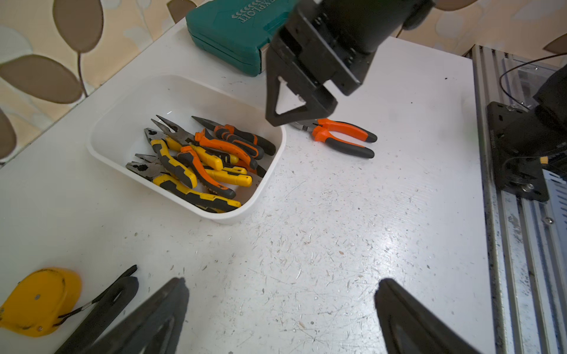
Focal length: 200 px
<question>Out of the spot at (220, 189) and the spot at (384, 156), which is closer in? Format: JSON</question>
<answer>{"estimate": "spot at (220, 189)"}</answer>
<question>Which is farther out, the spot at (480, 133) or the spot at (133, 252)? Format: JSON</question>
<answer>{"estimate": "spot at (480, 133)"}</answer>
<question>Depth to the spot at (165, 94), please. Use m. Roughly is fine. Format: JSON</question>
<answer>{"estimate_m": 0.34}</answer>
<question>distance camera the spot at (180, 236)
Use m. Roughly is fine. Format: JSON</question>
<answer>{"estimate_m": 0.27}</answer>
<question>The spot at (71, 319): less than 0.48 m from camera? Format: JSON</question>
<answer>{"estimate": true}</answer>
